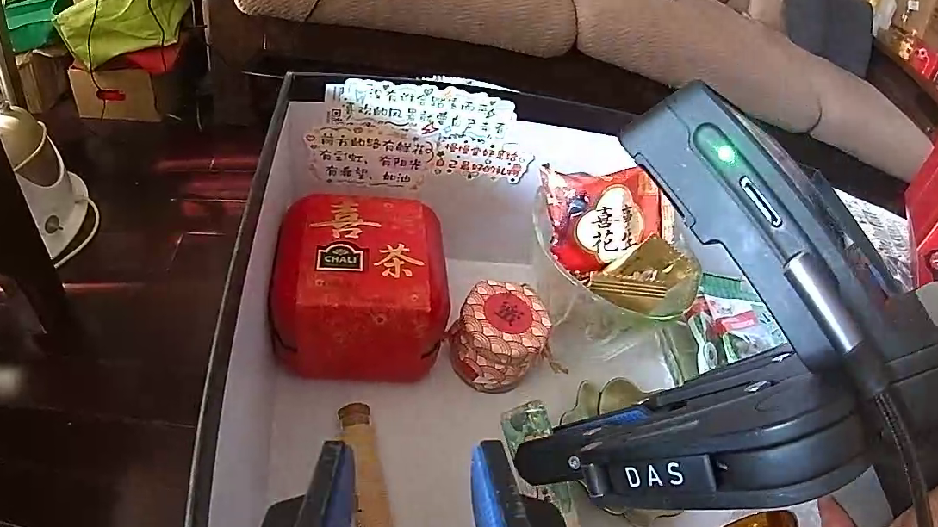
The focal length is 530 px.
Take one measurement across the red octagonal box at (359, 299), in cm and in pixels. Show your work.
Actual size ~ 8.5 cm
Endpoints: (355, 378), (365, 196)
Size in pixels = sqrt((365 - 355)**2 + (378 - 196)**2) = 182 px
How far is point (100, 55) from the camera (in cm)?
85.7
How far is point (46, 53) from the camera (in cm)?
90.9
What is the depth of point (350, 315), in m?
0.211
